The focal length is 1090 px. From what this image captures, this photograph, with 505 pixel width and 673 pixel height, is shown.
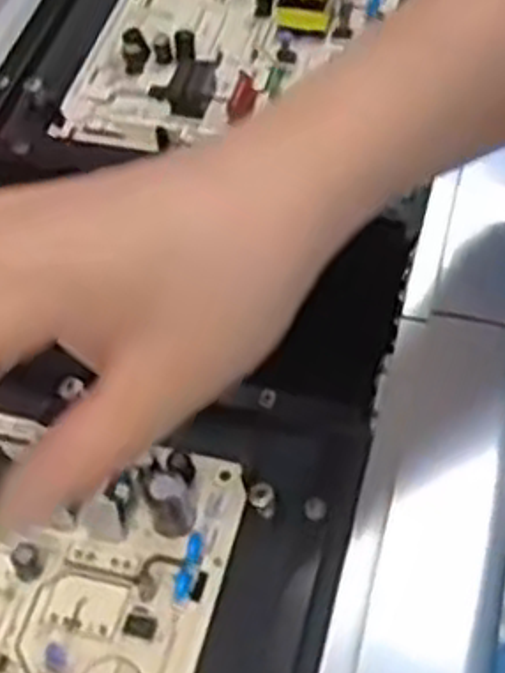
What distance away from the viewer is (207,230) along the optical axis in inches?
9.99

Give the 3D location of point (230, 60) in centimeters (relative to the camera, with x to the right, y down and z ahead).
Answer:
(-1.0, -12.2, 47.4)

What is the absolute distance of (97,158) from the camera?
45.4 centimetres

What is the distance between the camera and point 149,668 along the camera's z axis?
1.083 ft

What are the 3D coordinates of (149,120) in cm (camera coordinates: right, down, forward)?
(-4.3, -9.0, 45.0)

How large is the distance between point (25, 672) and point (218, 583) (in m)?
0.062

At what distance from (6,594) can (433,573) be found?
1.014 feet

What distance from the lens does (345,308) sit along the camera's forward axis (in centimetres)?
40.3

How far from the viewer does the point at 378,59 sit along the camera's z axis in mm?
288

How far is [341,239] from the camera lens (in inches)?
10.83

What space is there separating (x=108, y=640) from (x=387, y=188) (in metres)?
0.160

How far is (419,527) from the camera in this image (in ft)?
1.956

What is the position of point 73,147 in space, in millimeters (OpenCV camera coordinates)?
(-75, -80, 456)

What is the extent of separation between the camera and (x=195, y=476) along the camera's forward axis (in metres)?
0.365

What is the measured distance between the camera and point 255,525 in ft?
1.155
